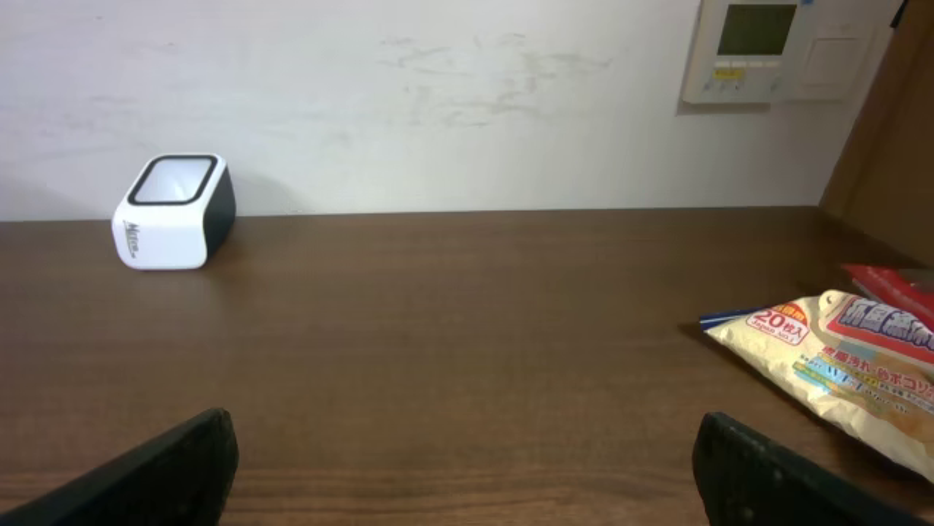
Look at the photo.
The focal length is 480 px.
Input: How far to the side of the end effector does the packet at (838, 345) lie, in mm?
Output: 264 mm right.
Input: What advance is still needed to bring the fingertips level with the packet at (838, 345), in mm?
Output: 207 mm.
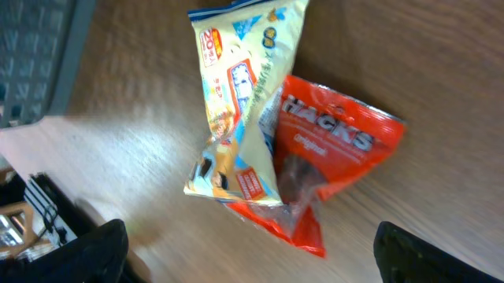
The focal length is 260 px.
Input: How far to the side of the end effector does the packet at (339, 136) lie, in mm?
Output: 78 mm right.
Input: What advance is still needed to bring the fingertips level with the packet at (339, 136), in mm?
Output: 136 mm.
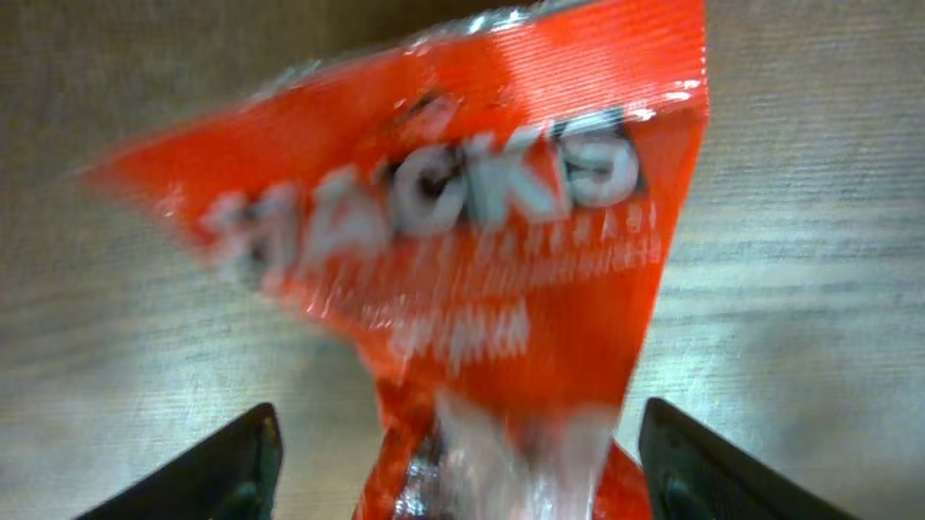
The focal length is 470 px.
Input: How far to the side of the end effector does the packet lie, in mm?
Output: 5 mm left.
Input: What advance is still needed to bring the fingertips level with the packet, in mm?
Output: 27 mm.
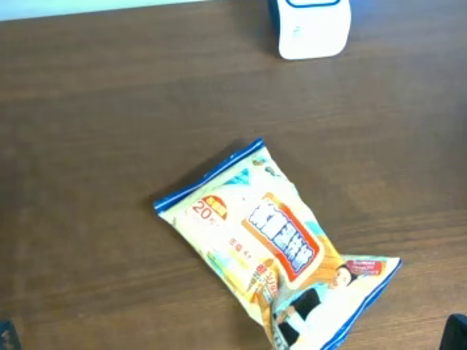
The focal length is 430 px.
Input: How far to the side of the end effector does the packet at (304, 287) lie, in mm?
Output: 60 mm right.
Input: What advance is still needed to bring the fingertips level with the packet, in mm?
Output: 217 mm.
